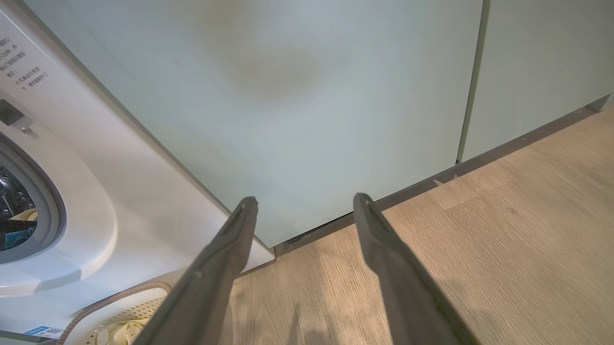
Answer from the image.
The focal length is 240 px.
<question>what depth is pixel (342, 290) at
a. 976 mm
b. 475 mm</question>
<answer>b.</answer>
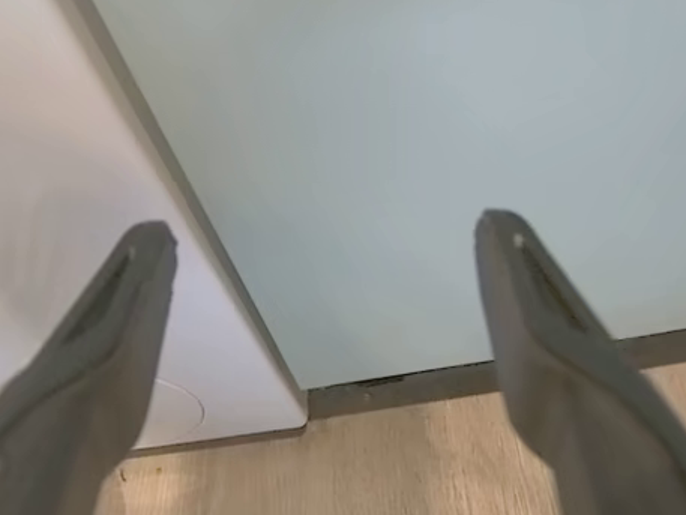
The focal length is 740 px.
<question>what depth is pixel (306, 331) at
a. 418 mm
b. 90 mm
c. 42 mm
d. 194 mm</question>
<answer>a.</answer>
